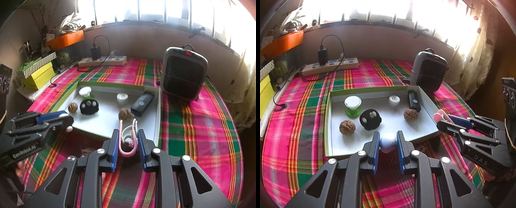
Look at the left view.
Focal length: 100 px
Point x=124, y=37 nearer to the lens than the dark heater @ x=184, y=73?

no

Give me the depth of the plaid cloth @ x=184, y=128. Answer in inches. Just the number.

7.3

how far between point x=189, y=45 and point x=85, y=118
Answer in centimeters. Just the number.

33.1

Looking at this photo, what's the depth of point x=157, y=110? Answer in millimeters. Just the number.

200

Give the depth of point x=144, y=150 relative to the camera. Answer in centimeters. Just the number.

8.0

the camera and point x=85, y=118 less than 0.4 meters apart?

yes

